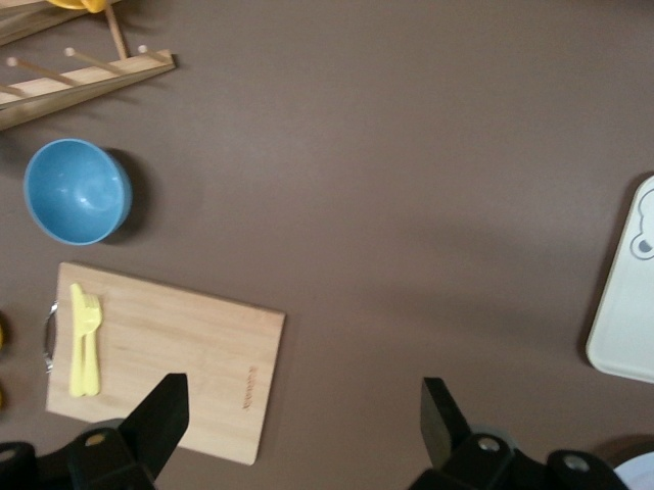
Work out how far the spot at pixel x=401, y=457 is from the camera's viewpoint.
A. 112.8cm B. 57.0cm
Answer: B.
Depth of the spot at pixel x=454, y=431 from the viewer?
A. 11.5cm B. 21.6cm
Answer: A.
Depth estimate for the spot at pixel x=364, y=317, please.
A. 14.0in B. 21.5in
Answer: B.
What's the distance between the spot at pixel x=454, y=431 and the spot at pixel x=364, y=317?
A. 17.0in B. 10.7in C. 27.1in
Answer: A.
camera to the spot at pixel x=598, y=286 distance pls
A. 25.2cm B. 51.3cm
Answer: B.
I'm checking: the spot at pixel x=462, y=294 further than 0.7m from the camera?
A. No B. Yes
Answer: A.
